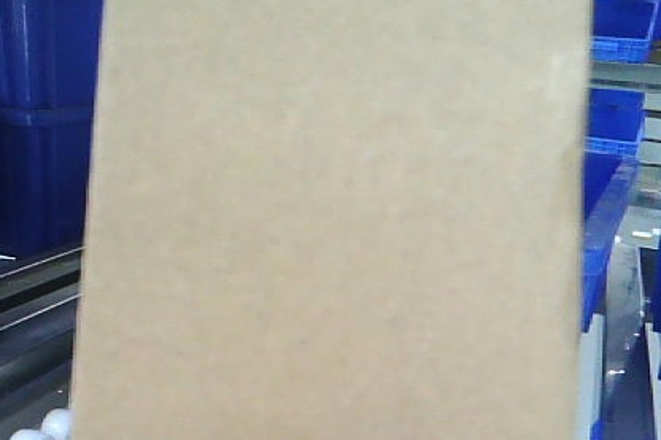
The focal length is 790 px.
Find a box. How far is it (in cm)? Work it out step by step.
Position in the image: (328, 361)
Edge pixels: (75, 349), (575, 368)
Apparent span = sqrt((575 - 75)^2 + (368 - 349)^2) = 500 px
True span: about 5.1 cm
Depth = focal length * true span / apparent span = 790 * 5.1 / 500 = 8.1 cm
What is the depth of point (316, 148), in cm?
8.1
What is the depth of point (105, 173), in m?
0.083
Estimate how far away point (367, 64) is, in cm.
8.1
